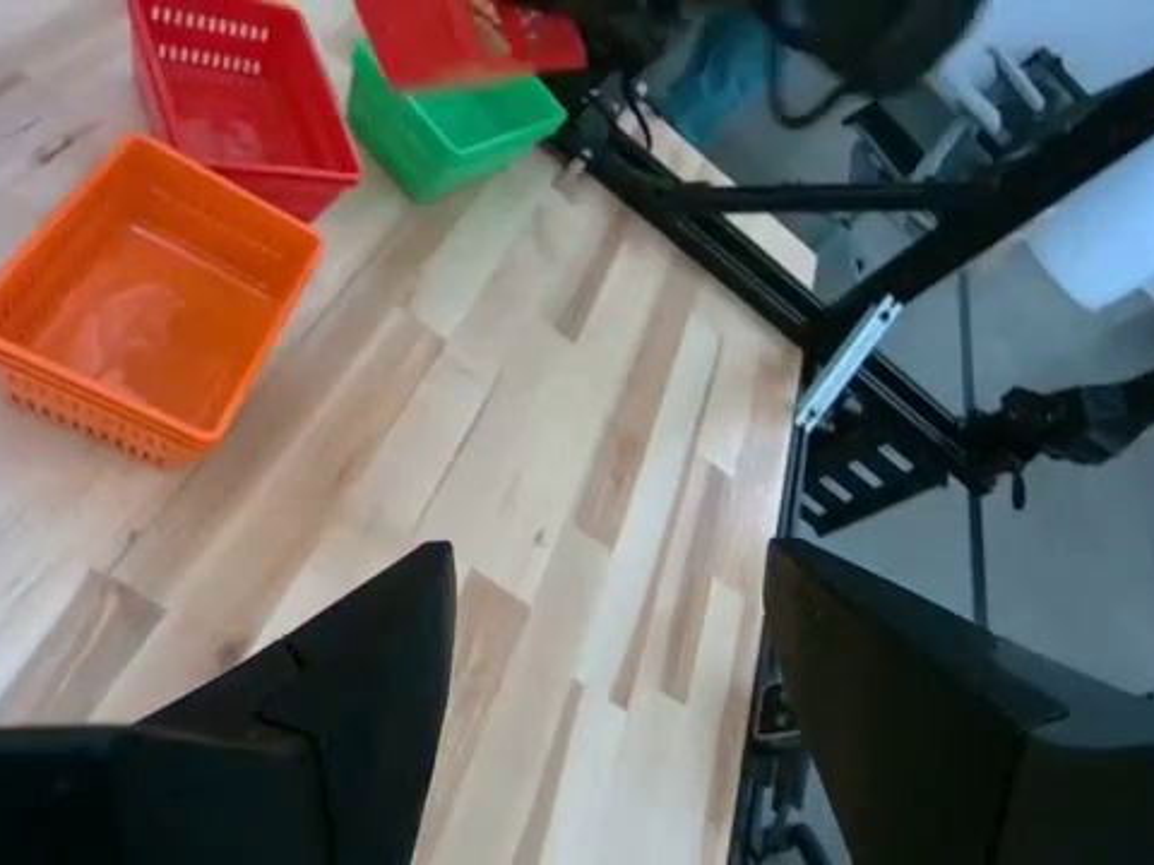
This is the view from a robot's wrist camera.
Operator: What's the straight distance from the orange basket at column 128, row 315 over to the red basket at column 239, row 99? Round it.
Robot: about 22 cm
Operator: Do you know how wide the orange basket at column 128, row 315 is? Round it.
Robot: about 13 cm
Operator: Can you tell me which is farther away, the red basket at column 239, row 99 or the orange basket at column 128, row 315?
Robot: the red basket
